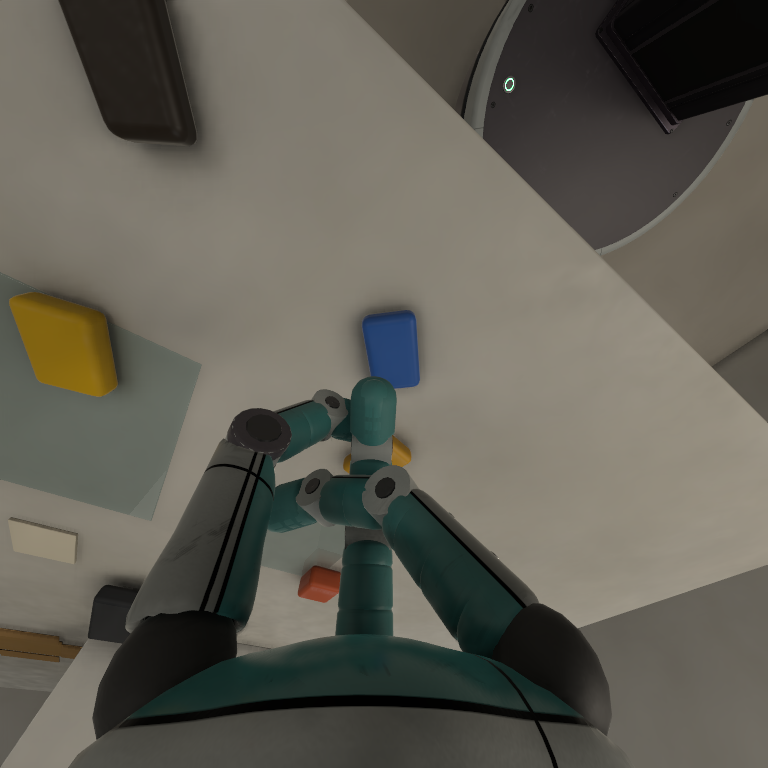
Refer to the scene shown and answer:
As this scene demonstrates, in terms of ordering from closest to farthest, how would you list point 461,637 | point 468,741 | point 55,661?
point 468,741 < point 461,637 < point 55,661

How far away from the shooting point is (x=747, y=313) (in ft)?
3.122

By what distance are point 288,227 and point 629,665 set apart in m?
1.535

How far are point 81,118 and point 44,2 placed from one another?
0.037 meters

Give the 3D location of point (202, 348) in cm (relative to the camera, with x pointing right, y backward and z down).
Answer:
(-13.9, -20.7, -2.7)

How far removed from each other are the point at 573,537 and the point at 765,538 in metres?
0.260

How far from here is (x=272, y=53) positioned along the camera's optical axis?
125mm

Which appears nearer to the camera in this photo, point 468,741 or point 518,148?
point 468,741

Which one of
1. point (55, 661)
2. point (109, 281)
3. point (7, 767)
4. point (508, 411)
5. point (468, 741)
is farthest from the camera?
point (55, 661)

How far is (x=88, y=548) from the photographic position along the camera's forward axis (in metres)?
0.370

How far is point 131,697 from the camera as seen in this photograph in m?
0.032

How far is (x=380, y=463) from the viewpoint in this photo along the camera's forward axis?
9.0 centimetres

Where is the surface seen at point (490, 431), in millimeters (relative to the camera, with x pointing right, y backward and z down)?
(101, -255, 45)

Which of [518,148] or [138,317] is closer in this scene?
[138,317]

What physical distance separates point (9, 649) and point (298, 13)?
1204mm

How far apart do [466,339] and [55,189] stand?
0.870 ft

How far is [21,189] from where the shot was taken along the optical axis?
0.153m

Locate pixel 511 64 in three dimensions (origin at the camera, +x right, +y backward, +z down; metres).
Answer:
(0.219, -0.464, -0.550)

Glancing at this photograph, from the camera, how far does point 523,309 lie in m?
0.191

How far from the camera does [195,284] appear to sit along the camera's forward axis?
0.181m

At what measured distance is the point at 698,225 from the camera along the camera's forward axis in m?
0.805

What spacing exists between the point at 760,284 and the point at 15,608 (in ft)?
6.864

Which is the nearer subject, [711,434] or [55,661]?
[711,434]
